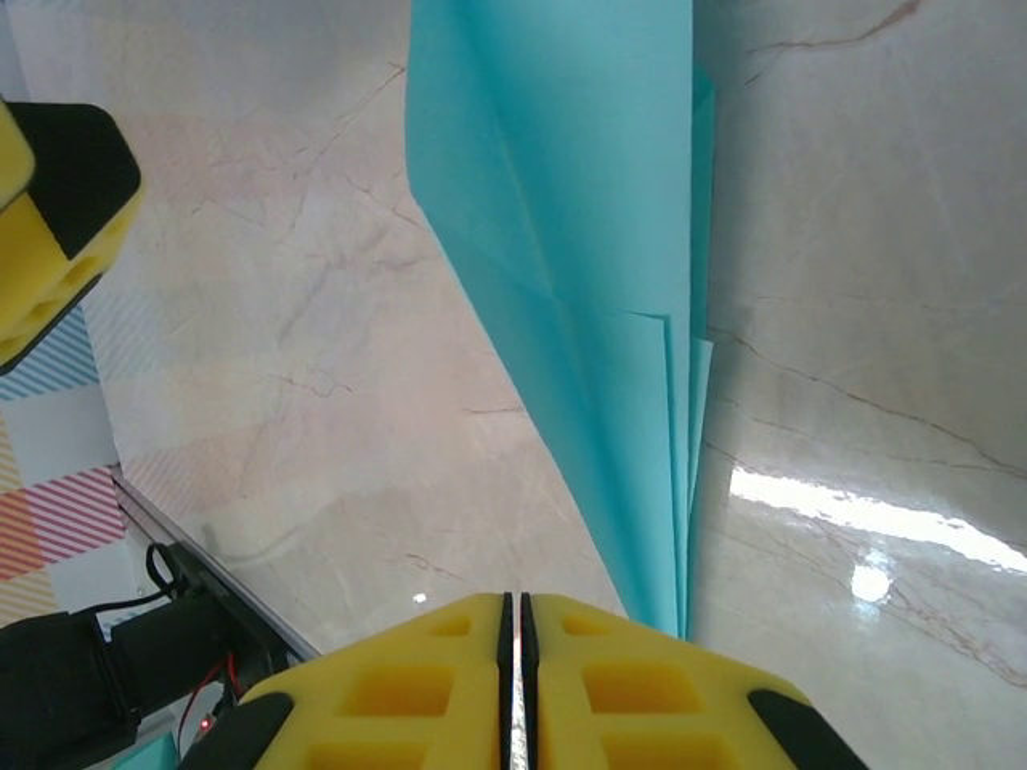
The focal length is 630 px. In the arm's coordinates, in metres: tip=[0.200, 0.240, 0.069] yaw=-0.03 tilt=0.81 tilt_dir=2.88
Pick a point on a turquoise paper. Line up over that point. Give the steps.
Turquoise paper: pixel (551, 108)
Spot straight below the gripper: (723, 492)
Offset right in the picture ≈ -0.046 m
Offset up in the picture ≈ 0.080 m
Picture right, in the arm's axes = (cos(yaw), sin(yaw)) = (cos(-0.03), sin(-0.03)) = (1.000, -0.030)
Picture up, in the arm's axes = (-sin(yaw), cos(yaw)) = (0.030, 1.000)
Move = offset right × picture right + offset up × picture up = -0.046 × (1.000, -0.030) + 0.080 × (0.030, 1.000) = (-0.044, 0.081) m
Goal = tip + move = (0.200, 0.240) + (-0.044, 0.081) = (0.156, 0.321) m
Distance to move = √((-0.044)² + 0.081²) = 0.092 m
Lined up already (within 0.02 m)? 0.092 ≥ 0.02, so no
